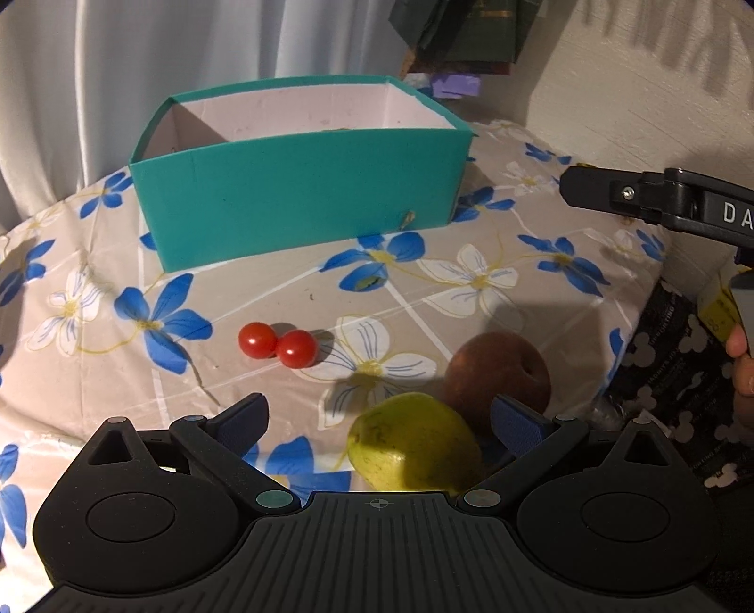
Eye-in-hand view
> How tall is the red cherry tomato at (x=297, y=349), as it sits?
21 mm
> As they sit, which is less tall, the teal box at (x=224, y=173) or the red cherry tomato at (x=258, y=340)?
the red cherry tomato
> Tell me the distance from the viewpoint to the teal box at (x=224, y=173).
230 mm
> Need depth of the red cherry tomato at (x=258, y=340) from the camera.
222 mm
